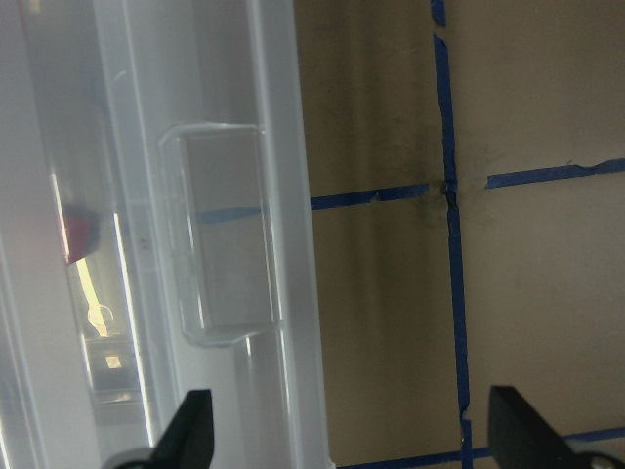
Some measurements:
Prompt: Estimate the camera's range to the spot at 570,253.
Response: The camera sees the spot at 570,253 at a depth of 37.1 centimetres.

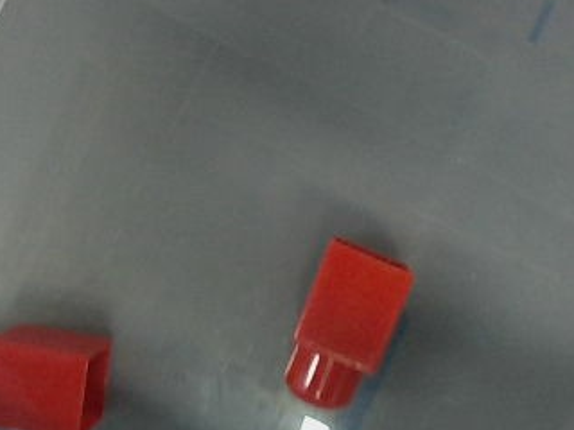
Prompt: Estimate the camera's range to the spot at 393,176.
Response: The camera sees the spot at 393,176 at a depth of 31.3 centimetres.

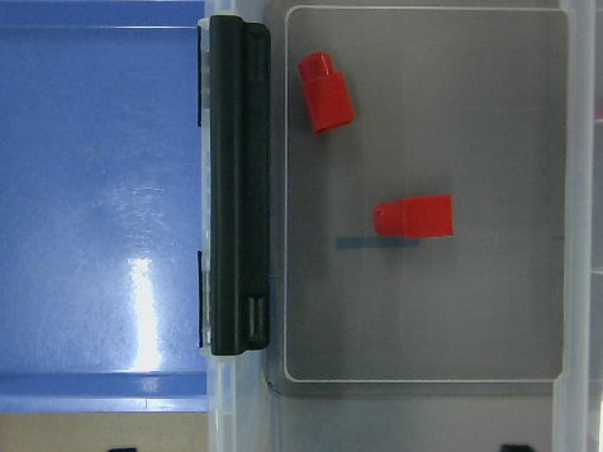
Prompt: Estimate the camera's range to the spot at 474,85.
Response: The camera sees the spot at 474,85 at a depth of 48.4 centimetres.

